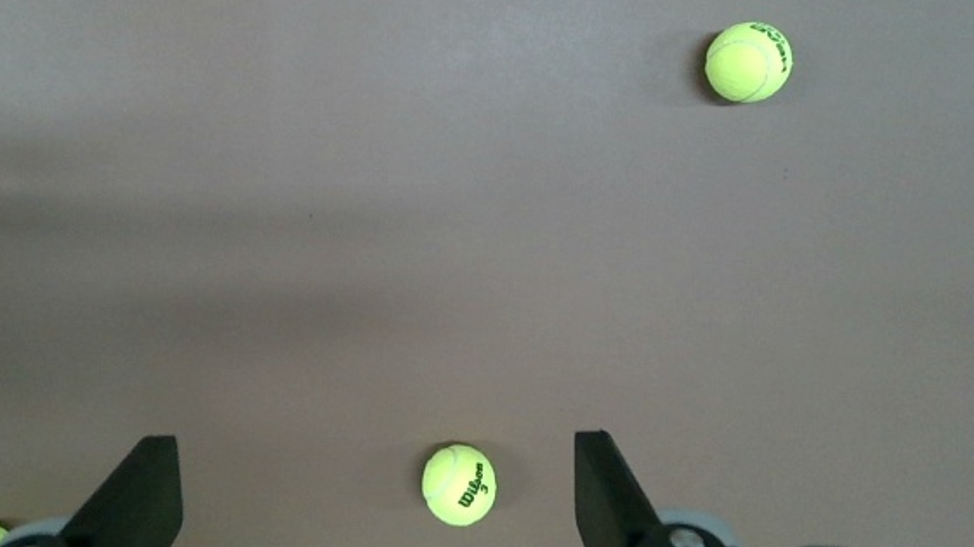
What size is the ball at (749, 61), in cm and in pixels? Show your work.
Physical span ≈ 6.4 cm
Edges: (749, 23), (749, 101)
Span in the image = 101 − 23 = 78 px
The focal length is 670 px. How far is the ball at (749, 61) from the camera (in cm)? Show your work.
Distance = focal length × physical span / span in the image = 670 × 6.4 / 78 = 55.0 cm
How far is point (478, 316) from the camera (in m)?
0.633
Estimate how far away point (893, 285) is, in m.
0.633
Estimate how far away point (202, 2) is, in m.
0.589
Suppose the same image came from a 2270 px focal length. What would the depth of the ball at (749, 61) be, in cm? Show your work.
Distance = focal length × physical span / span in the image = 2270 × 6.4 / 78 = 186.3 cm
